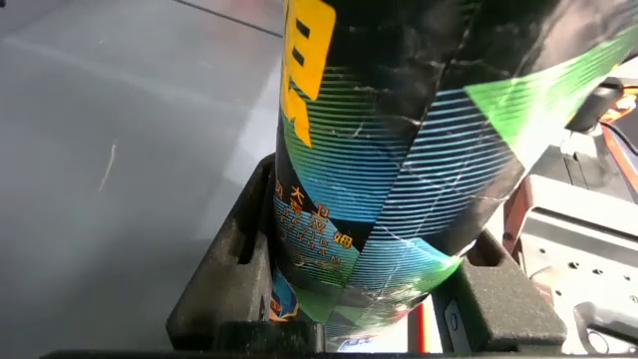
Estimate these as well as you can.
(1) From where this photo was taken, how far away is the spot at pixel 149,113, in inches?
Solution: 8 in
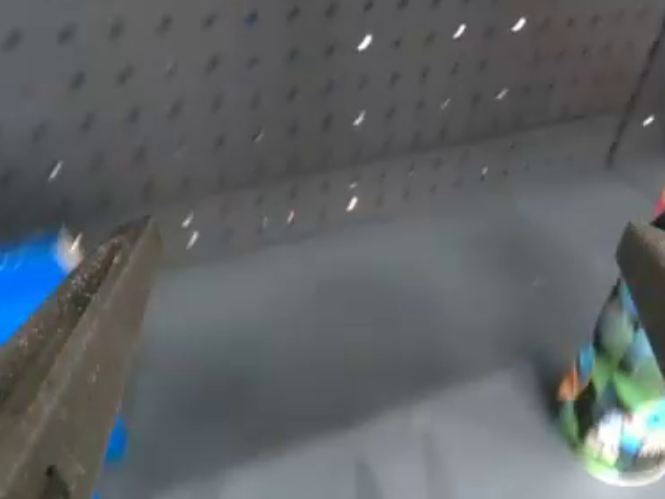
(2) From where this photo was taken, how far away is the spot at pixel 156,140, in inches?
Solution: 14 in
